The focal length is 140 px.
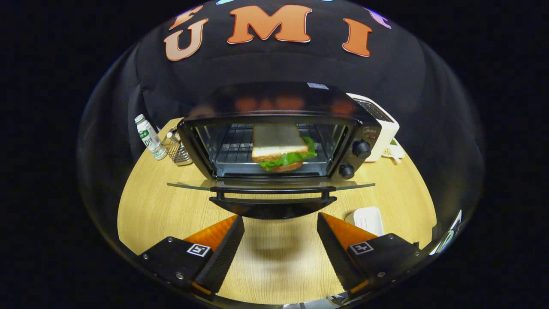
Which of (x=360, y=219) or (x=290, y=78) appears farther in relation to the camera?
(x=290, y=78)

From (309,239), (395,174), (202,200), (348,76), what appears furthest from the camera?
(348,76)

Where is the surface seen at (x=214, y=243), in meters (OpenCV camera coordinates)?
(-0.049, 0.073, 0.081)

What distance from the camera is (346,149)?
0.227 m

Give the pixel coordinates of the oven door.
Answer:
(270, 186)

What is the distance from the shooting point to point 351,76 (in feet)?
1.596

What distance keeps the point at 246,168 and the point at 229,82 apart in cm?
52.5

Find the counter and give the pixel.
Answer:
[145, 205]

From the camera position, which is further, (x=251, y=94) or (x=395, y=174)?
(x=395, y=174)

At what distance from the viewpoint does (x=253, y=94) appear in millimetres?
230

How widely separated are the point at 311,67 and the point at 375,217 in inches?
25.86

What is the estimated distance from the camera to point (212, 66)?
0.457 meters

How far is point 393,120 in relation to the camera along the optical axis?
0.267 m

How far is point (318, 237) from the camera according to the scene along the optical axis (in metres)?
0.229

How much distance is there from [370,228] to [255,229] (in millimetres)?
226

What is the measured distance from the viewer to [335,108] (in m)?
0.198

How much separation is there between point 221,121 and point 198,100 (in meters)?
0.644

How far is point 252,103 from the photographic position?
0.649ft

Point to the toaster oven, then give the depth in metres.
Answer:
(360, 128), 0.186 metres

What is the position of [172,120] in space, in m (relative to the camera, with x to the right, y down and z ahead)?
(-0.620, -0.266, 0.621)
